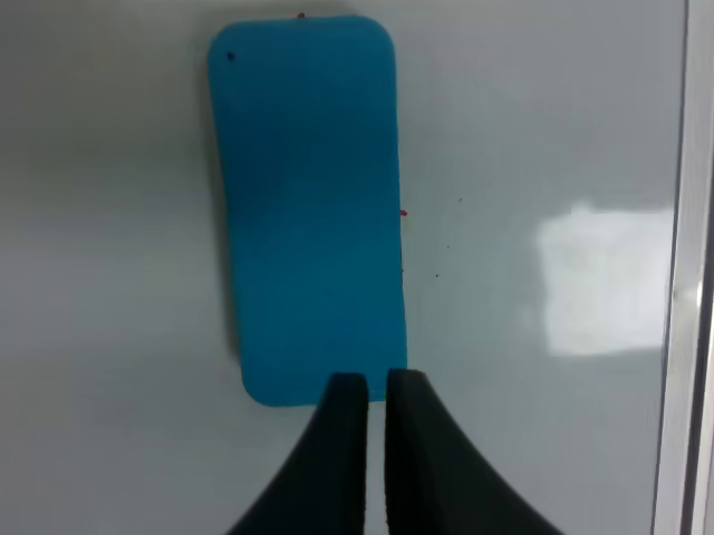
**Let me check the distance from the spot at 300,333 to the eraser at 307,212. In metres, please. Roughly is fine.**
0.04

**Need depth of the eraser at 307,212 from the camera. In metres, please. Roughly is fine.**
0.19

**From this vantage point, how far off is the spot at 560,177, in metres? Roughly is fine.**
0.20

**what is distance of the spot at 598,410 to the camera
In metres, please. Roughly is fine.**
0.22

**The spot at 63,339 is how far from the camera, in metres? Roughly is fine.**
0.21

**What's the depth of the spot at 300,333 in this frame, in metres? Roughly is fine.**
0.20

